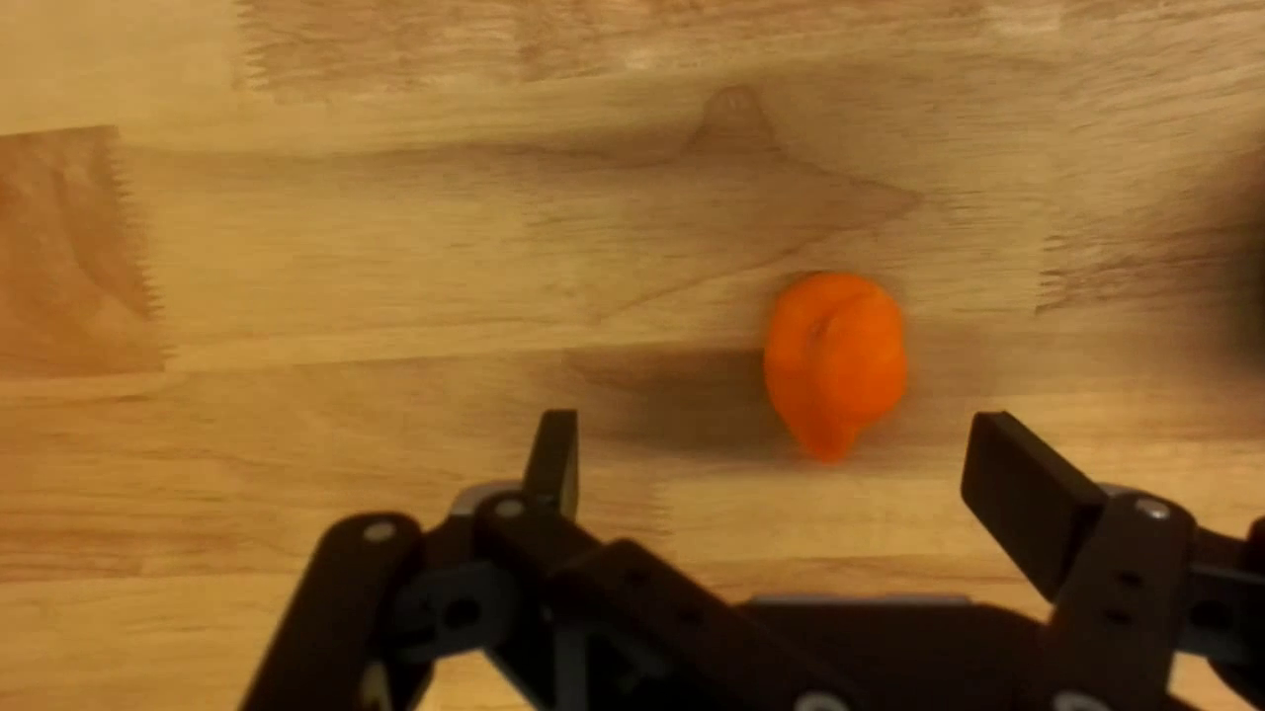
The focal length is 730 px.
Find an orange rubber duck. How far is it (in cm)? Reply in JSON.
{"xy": [840, 347], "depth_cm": 17.5}
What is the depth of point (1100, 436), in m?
0.216
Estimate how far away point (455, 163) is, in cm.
21.0
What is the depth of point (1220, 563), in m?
0.111
